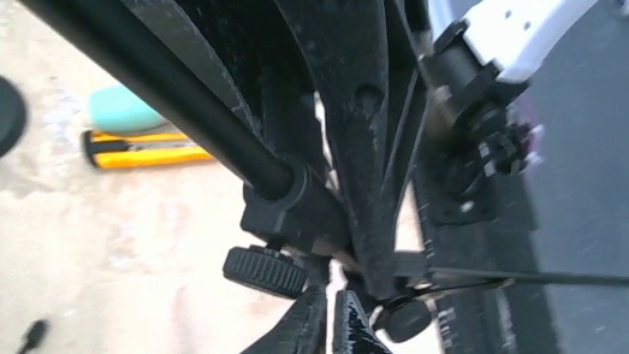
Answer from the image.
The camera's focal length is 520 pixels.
Question: The small black knob at 259,267: left or right of the hand? Reply in plain English.
Answer: Left, I think.

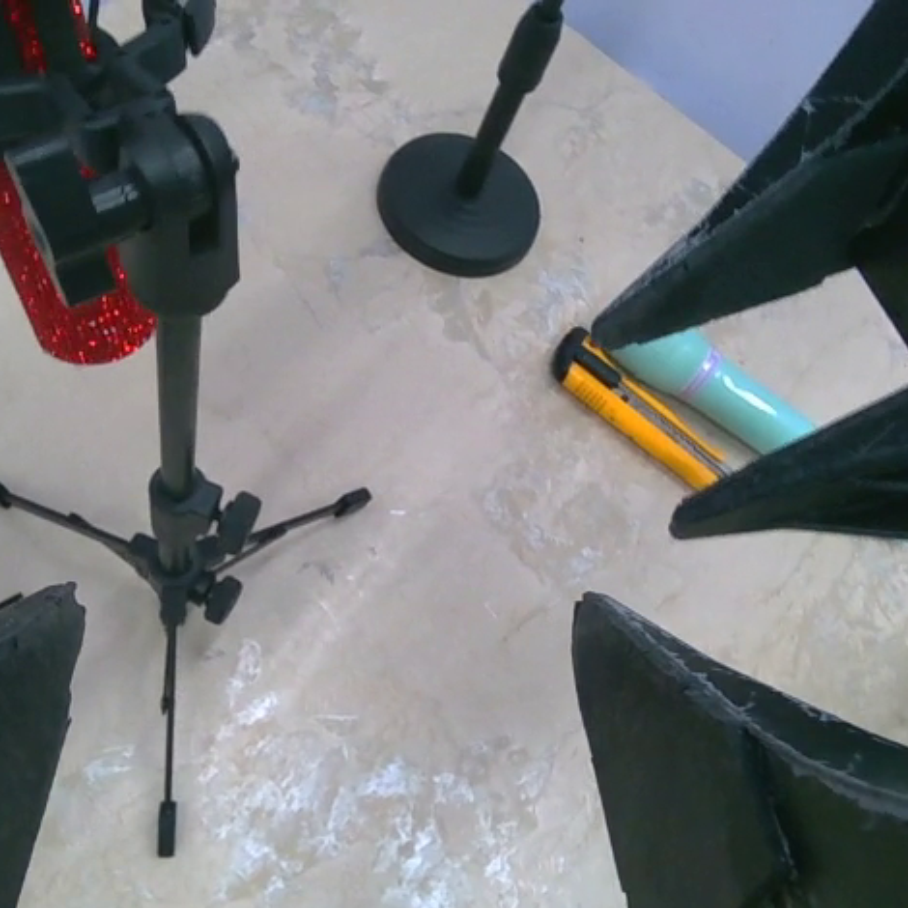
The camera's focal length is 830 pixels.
Question: The stand at 458,203: left or right of the hand? Reply in plain English.
Answer: Right, I think.

